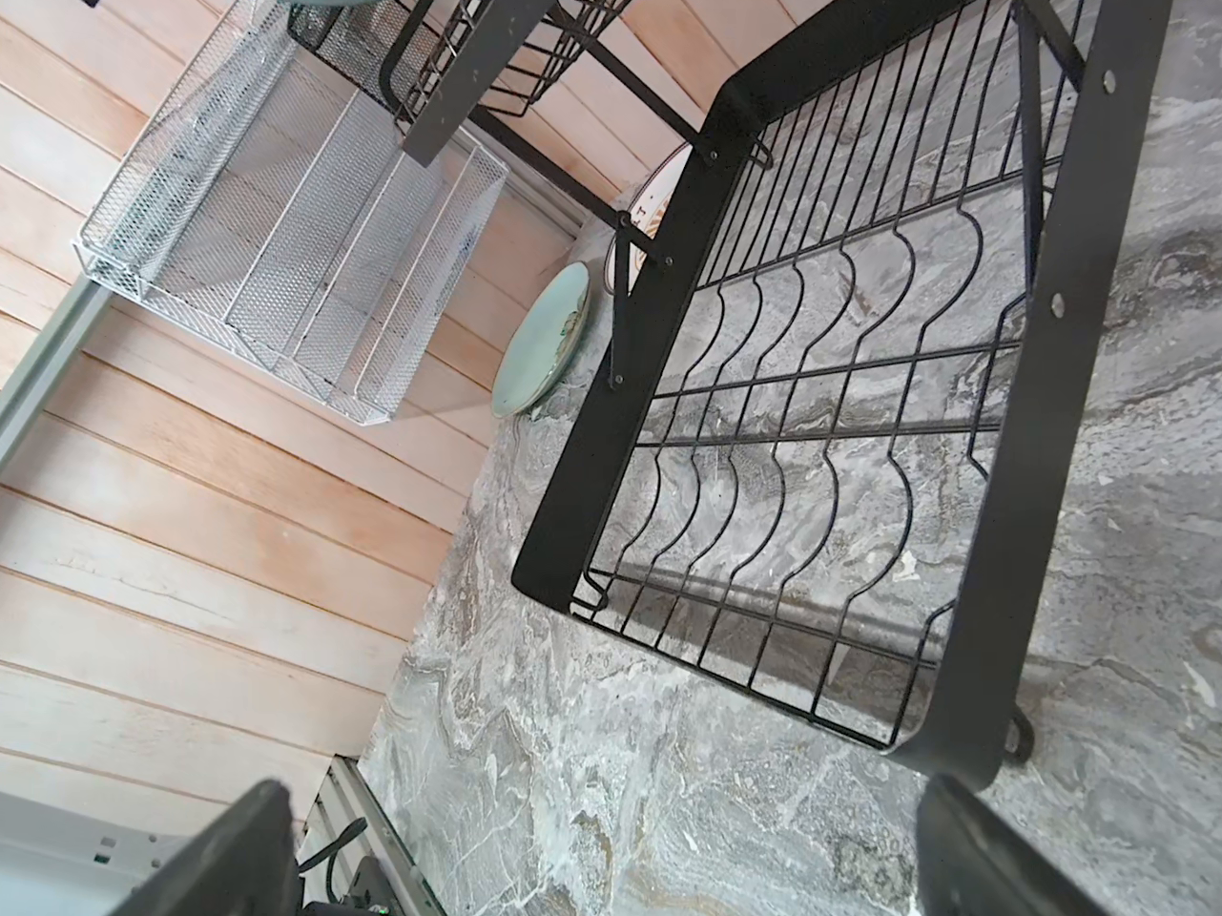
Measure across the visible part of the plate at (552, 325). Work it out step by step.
True size ≈ 19.4 cm
Edges: (504, 416), (585, 265)
Apparent size = sqrt((585 - 504)^2 + (416 - 265)^2) = 171 px
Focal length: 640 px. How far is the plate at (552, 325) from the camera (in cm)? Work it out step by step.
Distance = focal length * true size / apparent size = 640 * 19.4 / 171 = 72.6 cm
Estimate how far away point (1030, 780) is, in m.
0.213
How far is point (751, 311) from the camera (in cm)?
46.2
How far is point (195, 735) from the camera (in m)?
0.688
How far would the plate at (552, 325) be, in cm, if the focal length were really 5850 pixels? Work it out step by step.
Distance = focal length * true size / apparent size = 5850 * 19.4 / 171 = 663.7 cm
